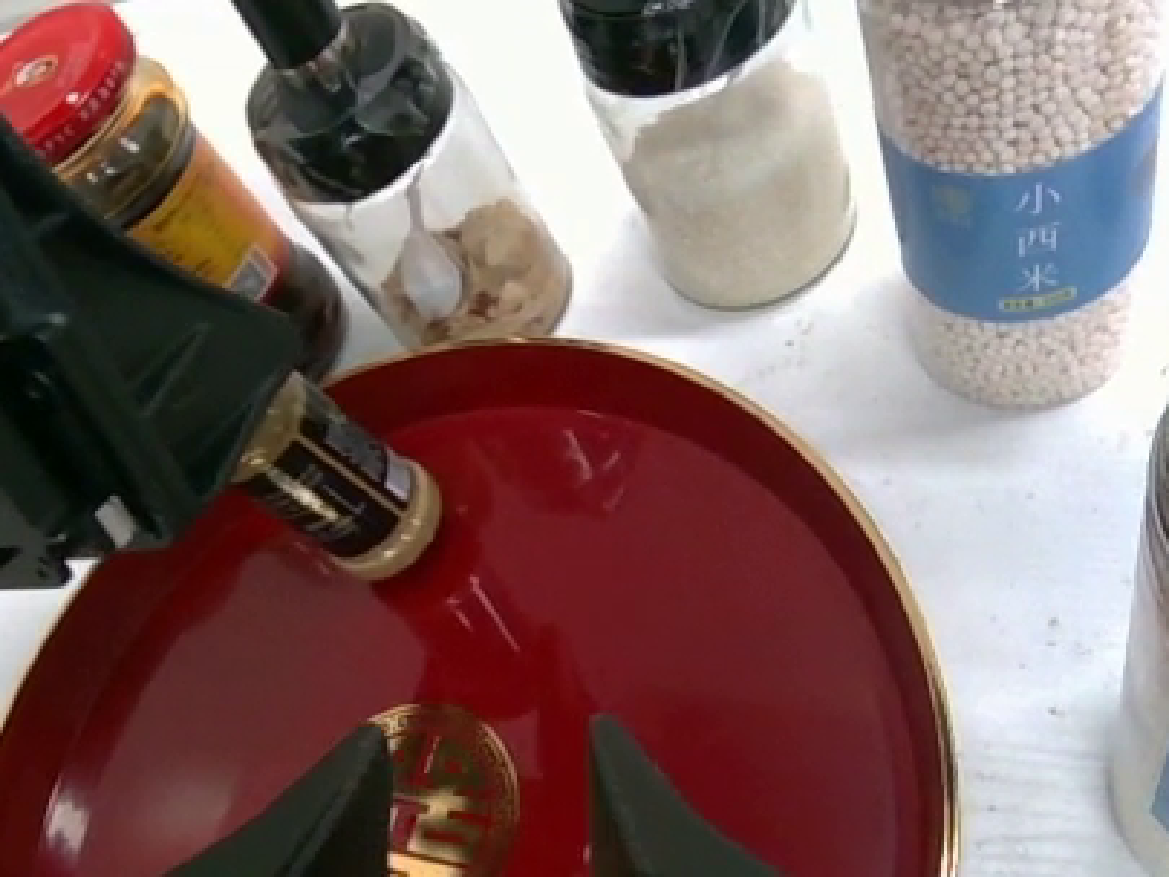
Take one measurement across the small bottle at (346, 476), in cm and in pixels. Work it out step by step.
Real size ~ 3.6 cm
Edges: (301, 535), (376, 439)
Size in the image = sqrt((376 - 301)**2 + (535 - 439)**2) = 122 px
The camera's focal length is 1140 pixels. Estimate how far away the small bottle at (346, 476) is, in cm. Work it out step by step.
Depth = focal length * real size / size in the image = 1140 * 3.6 / 122 = 33.6 cm
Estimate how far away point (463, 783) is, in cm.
32.5
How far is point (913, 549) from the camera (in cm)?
30.4
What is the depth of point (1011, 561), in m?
0.29
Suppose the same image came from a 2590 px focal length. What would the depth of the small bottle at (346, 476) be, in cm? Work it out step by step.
Depth = focal length * real size / size in the image = 2590 * 3.6 / 122 = 76.4 cm
